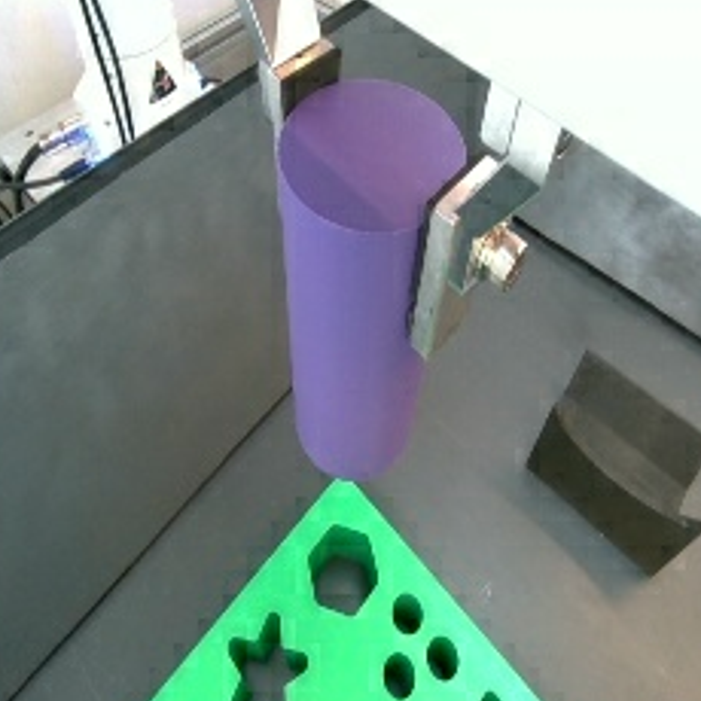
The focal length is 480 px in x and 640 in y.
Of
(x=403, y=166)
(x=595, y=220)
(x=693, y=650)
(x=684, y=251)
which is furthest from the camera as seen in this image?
(x=595, y=220)

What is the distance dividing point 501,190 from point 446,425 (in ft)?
1.246

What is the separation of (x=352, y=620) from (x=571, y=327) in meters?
0.354

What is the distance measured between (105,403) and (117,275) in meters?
0.080

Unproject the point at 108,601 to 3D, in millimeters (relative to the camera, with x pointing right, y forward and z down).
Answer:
(-202, 387, 157)

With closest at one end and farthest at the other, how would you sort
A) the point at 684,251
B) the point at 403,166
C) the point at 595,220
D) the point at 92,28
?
the point at 403,166, the point at 92,28, the point at 684,251, the point at 595,220

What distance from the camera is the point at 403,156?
0.135 m

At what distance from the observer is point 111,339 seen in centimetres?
38.8

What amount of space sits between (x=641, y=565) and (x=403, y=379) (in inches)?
14.01

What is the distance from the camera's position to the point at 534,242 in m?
0.602

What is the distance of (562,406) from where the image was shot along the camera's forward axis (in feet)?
1.568

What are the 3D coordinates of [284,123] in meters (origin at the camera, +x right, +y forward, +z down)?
(-0.020, 0.148, -0.053)

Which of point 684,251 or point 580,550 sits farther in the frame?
point 684,251

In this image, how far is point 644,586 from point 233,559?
0.347 m

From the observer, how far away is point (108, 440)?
0.387 meters

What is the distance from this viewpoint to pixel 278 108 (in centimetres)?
14.6

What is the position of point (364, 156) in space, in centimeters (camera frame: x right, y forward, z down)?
(0.4, 13.4, -4.1)

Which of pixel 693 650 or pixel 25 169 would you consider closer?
pixel 693 650

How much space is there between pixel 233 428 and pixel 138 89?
1.036 ft

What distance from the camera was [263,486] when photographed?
0.439m

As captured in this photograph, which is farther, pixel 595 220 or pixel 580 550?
pixel 595 220

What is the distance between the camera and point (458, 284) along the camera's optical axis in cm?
12.0

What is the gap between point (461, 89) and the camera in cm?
62.4
